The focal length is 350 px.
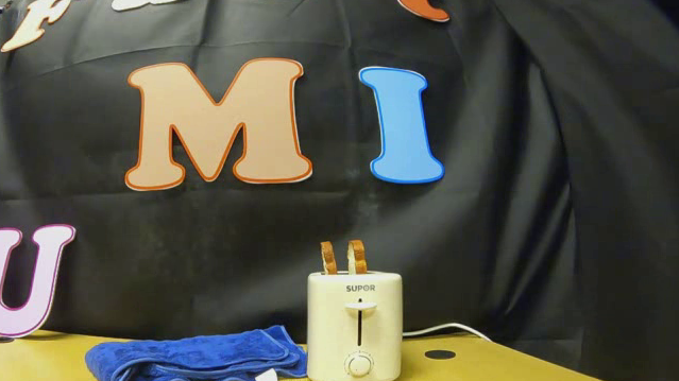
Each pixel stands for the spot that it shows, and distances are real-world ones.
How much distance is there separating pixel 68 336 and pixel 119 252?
27.9 cm

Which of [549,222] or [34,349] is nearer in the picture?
[34,349]

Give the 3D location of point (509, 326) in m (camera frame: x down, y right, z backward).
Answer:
(0.324, 0.421, -0.678)

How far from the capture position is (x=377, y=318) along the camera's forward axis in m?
0.411

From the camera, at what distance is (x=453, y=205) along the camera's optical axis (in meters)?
0.720

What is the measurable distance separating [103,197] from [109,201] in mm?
20

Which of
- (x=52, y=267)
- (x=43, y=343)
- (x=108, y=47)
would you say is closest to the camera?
(x=43, y=343)

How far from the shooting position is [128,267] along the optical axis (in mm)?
619

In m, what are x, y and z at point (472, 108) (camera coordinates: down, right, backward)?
(-0.238, 0.333, -0.786)

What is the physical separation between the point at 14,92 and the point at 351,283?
1054 millimetres

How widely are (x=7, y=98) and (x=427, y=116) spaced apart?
1131 millimetres

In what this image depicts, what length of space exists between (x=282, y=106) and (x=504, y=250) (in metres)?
0.598

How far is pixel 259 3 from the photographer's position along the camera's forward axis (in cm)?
77.5

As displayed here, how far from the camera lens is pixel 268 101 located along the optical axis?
0.697m

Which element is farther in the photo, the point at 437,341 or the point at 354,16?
the point at 354,16

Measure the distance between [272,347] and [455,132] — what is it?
0.656 m

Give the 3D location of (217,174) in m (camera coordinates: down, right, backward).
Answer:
(-0.042, -0.243, -0.659)

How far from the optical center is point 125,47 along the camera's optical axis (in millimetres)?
680

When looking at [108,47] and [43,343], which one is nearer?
[43,343]

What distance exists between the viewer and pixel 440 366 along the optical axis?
0.472 m

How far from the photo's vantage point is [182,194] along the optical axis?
650mm

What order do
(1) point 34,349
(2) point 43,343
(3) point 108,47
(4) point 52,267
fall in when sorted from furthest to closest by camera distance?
(3) point 108,47 → (4) point 52,267 → (2) point 43,343 → (1) point 34,349

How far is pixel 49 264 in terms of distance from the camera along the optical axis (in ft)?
1.821
